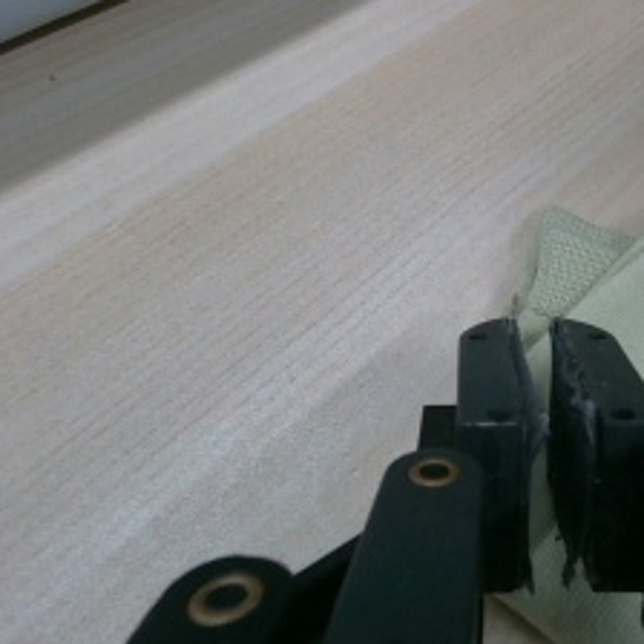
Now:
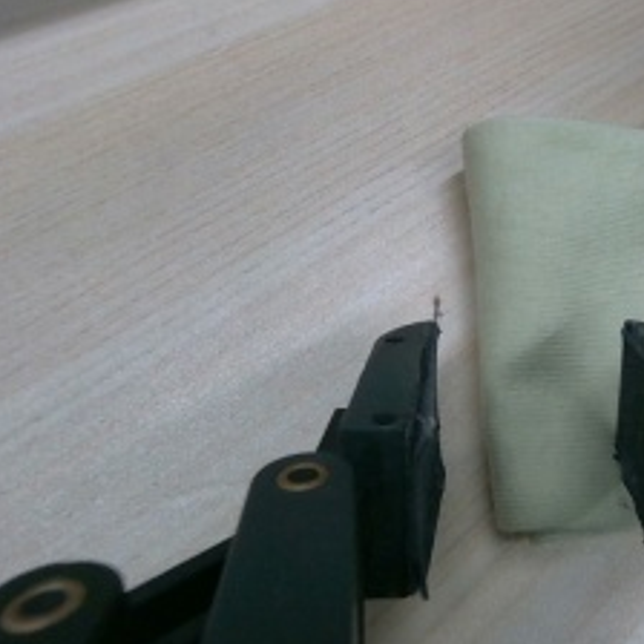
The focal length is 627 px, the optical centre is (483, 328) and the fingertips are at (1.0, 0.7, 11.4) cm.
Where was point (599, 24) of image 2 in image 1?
[532, 117]
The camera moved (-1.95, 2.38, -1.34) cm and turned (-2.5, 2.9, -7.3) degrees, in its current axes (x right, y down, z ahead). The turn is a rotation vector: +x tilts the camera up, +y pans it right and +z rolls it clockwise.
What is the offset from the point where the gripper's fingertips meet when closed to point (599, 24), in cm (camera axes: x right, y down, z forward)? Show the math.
Match in image 1: (532, 117)
Lens distortion: small
Corrected for the turn = (532, 117) rotated by (2.5, -2.9, 7.3) degrees = (529, 93)
Disparity in x = 529 - 599 = -70 px
Pixels from centre = 529 - 483 = 46 px
Depth = (focal length * move right - pixels from centre * move ahead) / disparity = (627 * (-1.95) - 46 * (-1.34)) / (-70) = (-1222.65 - (-61.64)) / (-70) = -1161.01 / (-70) = 16.6 cm
Right of the camera = (x - centre x) * depth / focal length = (599 - 483) * 16.6 / 627 = 3.1 cm
Down from the camera = (y - centre y) * depth / focal length = (24 - 328) * 16.6 / 627 = -8.0 cm
Offset = (right, down, depth) - fingertips = (3.1, -8.0, 16.6) - (1.0, 0.7, 11.4) = (2.1, -8.7, 5.2) cm
Would the fingertips close on that exact spot? no
